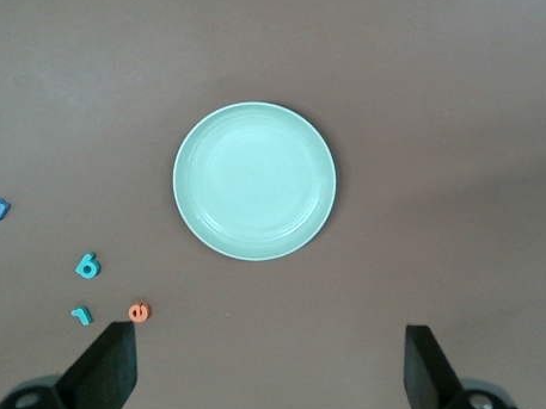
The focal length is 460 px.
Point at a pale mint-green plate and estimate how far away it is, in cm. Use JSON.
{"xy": [255, 180], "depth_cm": 58.3}
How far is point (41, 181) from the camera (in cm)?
58.9
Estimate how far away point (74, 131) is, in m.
0.58
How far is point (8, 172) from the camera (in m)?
0.59
